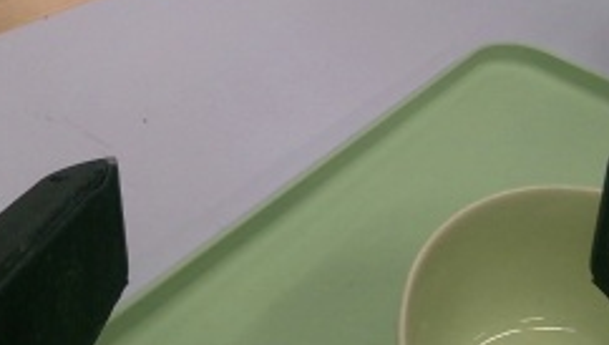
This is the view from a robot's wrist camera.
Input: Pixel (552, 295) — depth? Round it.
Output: about 20 centimetres
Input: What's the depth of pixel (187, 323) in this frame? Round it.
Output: about 21 centimetres
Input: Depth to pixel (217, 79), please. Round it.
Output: about 32 centimetres
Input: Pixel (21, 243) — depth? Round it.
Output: about 7 centimetres
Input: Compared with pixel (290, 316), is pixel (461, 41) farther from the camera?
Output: yep
